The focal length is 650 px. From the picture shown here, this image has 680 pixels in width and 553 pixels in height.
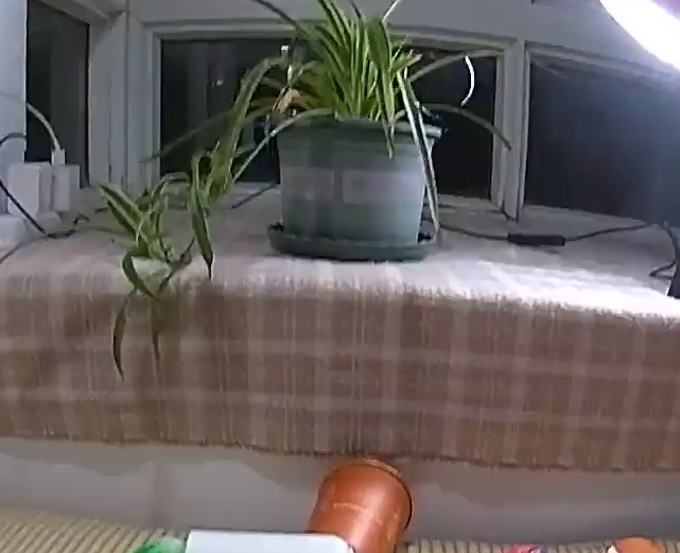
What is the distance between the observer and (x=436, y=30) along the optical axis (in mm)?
1124

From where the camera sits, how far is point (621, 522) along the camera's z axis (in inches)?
19.22

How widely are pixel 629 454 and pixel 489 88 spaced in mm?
860

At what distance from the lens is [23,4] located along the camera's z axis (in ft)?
2.20

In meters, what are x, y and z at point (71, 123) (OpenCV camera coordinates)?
(-0.458, -0.288, 1.067)

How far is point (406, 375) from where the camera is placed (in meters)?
0.46

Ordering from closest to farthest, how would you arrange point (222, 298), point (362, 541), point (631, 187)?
point (362, 541) → point (222, 298) → point (631, 187)

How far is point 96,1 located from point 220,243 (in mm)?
635

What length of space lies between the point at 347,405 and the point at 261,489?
97 millimetres

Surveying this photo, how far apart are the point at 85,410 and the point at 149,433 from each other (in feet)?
0.17

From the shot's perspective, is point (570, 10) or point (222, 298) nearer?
point (222, 298)

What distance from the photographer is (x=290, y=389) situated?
462 mm

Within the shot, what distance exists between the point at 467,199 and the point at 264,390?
0.85 meters

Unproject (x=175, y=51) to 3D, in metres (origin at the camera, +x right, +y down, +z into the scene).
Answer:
(-0.289, -0.432, 1.148)

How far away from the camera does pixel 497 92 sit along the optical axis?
1.17m

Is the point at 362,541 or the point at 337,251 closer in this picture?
the point at 362,541

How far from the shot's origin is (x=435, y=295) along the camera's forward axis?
456 mm

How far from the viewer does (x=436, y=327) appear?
1.496ft

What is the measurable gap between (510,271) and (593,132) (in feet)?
2.57

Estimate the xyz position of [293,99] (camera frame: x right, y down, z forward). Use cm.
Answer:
(-3.4, -14.3, 51.1)

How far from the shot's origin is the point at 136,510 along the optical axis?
0.48 m

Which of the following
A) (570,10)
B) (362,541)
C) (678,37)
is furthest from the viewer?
(570,10)

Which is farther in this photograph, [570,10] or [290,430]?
[570,10]
